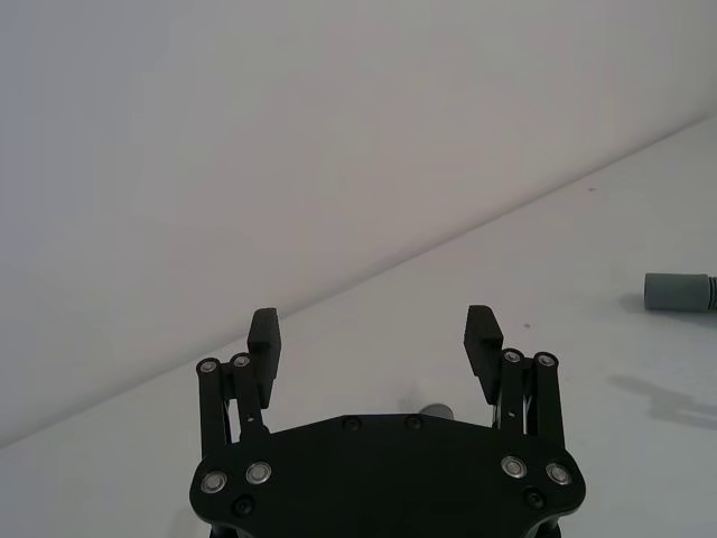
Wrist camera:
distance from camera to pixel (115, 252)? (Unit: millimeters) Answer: 408
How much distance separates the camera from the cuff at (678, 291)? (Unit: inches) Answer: 13.6
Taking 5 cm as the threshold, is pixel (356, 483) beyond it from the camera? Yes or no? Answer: Yes.
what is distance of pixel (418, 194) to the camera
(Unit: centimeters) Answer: 51.6
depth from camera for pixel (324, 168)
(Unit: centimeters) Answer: 45.6
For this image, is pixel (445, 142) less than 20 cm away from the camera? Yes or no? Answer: No.
